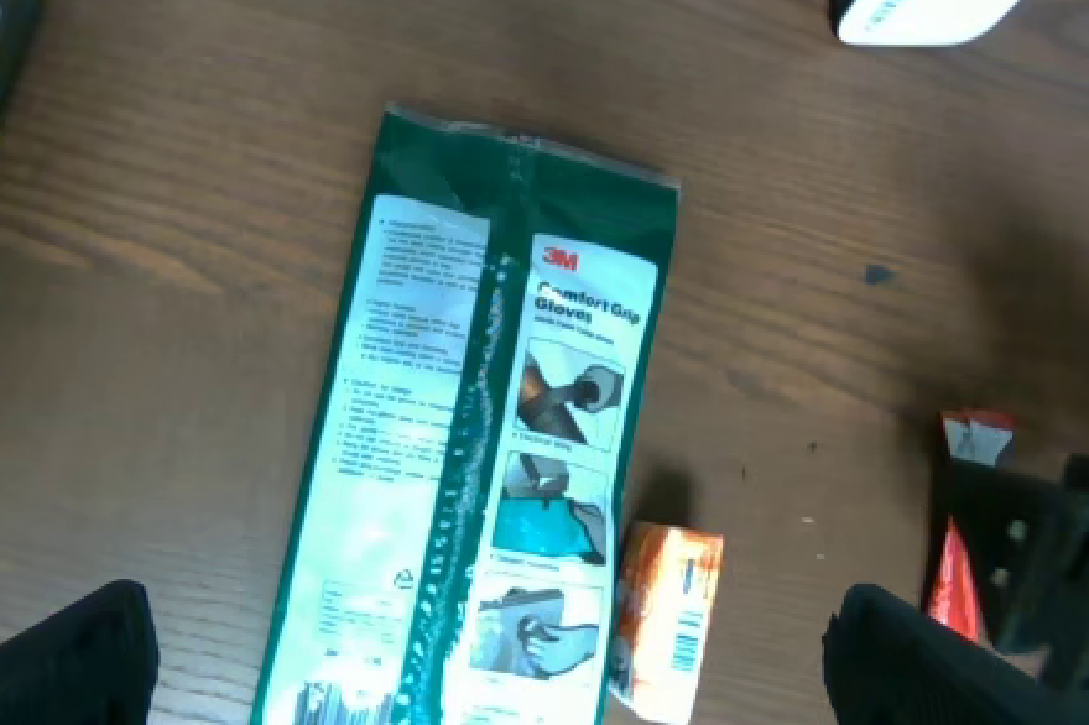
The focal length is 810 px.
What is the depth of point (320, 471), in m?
0.32
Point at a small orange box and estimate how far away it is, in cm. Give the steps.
Pixel: (669, 577)
Opposite edges: (642, 717), (679, 527)
Size in the image = √((679 − 642)² + (717 − 527)²) = 194 px
True size ≈ 7.5 cm
Distance = focal length × true size / size in the image = 810 × 7.5 / 194 = 31.3 cm
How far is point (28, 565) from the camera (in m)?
0.34
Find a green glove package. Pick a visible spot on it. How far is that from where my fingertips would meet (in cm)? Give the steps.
Where the fingertips would meet: pixel (478, 629), depth ≈ 9.5 cm
Green glove package: pixel (434, 674), depth ≈ 31.1 cm
Forward = object depth − fingertip depth = 31.1 − 9.5 = 21.6 cm
Right of the fingertips ≈ -1.9 cm
Down from the fingertips ≈ 9.4 cm
Distance = √(forward² + right² + down²) = √(21.6² + (-1.9)² + 9.4²) = 23.6 cm
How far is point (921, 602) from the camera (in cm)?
38.6
